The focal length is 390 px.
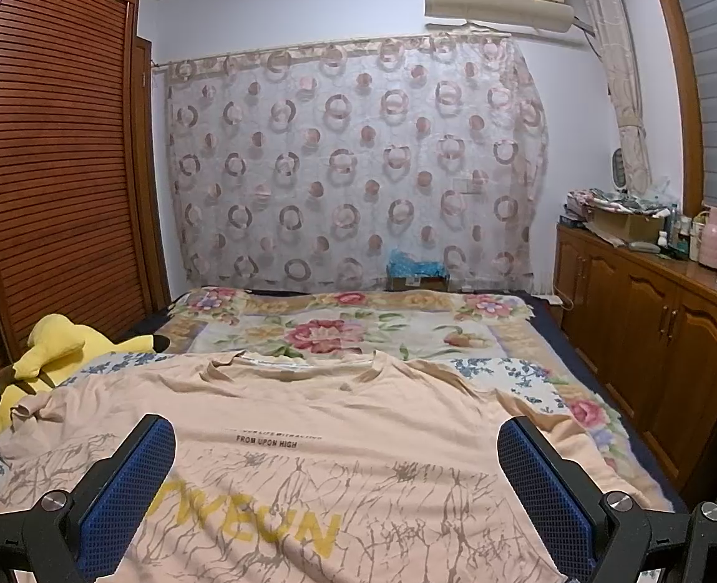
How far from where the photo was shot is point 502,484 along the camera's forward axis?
0.892ft

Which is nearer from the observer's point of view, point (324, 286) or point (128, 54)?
point (128, 54)

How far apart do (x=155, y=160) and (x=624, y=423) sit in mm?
2500

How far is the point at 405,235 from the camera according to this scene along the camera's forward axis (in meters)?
2.115

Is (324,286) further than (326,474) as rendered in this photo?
Yes

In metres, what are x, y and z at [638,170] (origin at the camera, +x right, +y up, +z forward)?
(1.429, 0.624, 1.511)

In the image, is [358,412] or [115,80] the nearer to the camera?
[358,412]

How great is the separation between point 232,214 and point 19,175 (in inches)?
57.85

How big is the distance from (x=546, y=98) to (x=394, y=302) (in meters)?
1.517

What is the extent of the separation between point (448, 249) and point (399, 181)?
1.508 ft

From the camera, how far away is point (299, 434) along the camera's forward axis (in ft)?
1.152

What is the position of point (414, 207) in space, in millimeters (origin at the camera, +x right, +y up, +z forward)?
(310, 460, 2073)

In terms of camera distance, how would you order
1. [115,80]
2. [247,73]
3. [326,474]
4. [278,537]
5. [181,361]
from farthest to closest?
[247,73], [115,80], [181,361], [326,474], [278,537]

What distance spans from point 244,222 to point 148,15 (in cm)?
160.1

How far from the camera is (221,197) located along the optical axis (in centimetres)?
211.8

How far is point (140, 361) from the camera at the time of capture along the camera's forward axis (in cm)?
50.1

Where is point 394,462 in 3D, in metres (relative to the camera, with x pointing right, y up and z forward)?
(0.032, -0.147, 0.310)

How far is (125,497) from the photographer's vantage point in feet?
0.229

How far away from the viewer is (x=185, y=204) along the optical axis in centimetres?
213.8

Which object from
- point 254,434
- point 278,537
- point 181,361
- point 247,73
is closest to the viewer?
point 278,537

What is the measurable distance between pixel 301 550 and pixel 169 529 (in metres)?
0.106

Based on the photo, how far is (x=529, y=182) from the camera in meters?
1.939

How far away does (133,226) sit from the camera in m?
1.249
